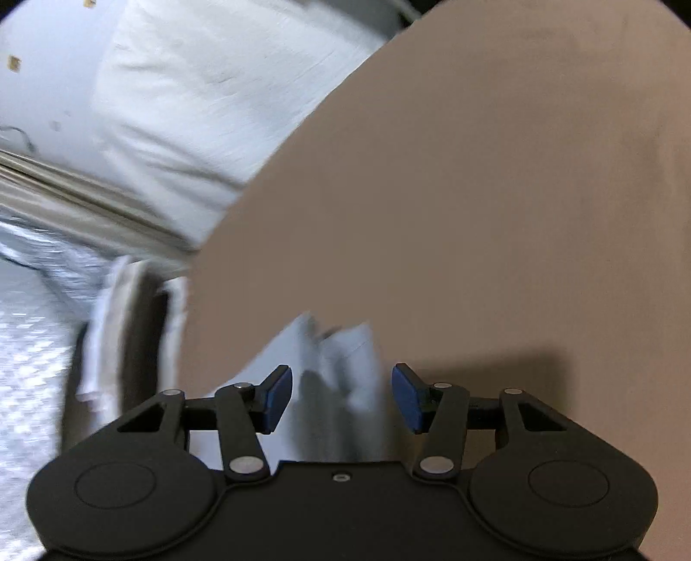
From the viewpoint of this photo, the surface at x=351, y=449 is 16.9 cm away.
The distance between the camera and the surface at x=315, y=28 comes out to 53.3 cm.
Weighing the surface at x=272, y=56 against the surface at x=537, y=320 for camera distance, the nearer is the surface at x=537, y=320.
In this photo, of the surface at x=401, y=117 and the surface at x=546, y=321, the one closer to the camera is the surface at x=546, y=321.
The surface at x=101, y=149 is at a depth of 77.1 cm.
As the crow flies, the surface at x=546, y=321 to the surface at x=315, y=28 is 76.1 cm.
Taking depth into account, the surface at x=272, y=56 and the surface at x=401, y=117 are 52.3 cm apart.
